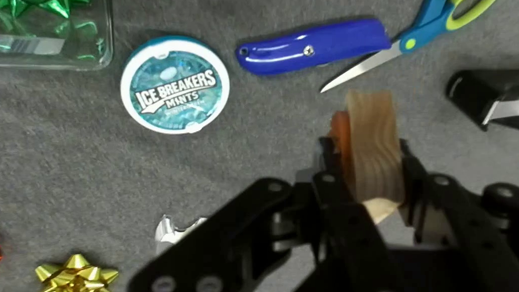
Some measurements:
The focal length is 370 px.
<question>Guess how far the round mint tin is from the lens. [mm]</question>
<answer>approx. 276 millimetres</answer>
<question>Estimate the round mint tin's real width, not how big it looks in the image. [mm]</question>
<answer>approx. 77 millimetres</answer>
